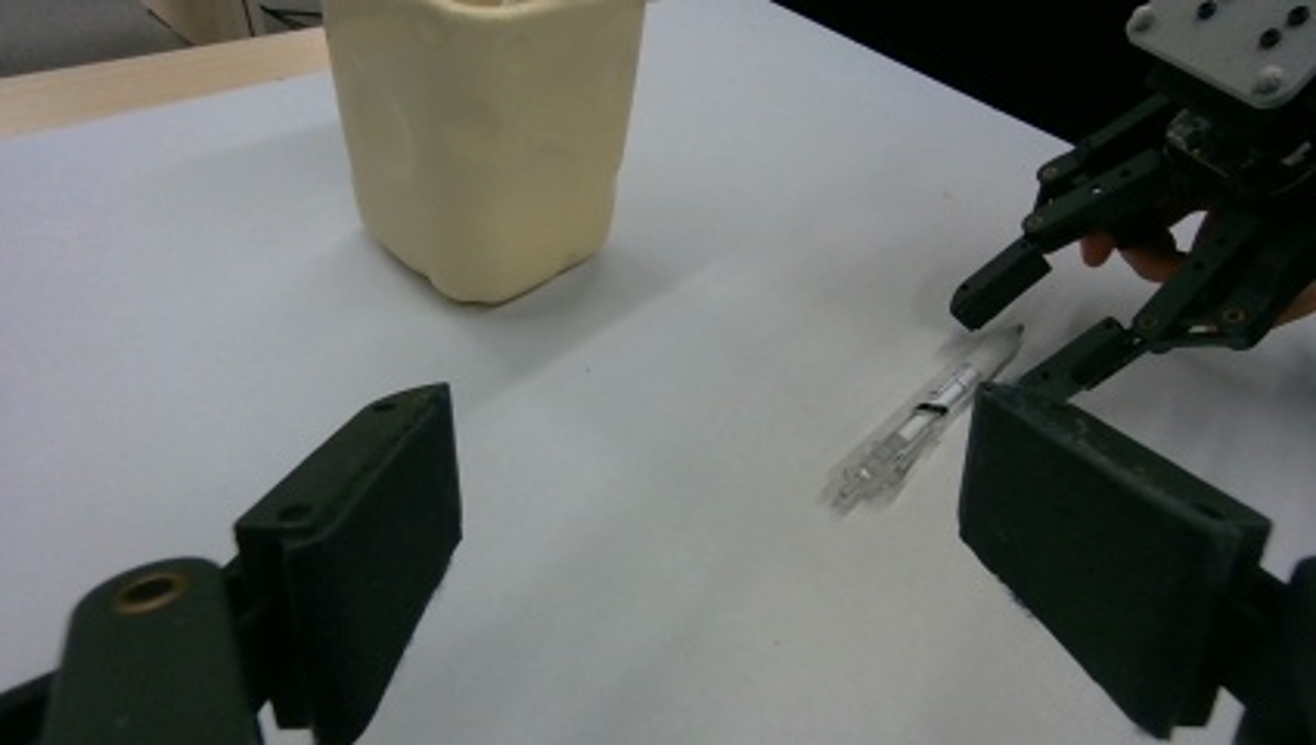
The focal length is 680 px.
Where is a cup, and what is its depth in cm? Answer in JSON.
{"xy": [479, 141], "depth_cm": 20.2}
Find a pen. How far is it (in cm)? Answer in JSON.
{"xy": [914, 433], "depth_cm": 25.1}
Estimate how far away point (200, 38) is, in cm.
157.4
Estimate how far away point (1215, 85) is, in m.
0.218
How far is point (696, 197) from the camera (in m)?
0.345
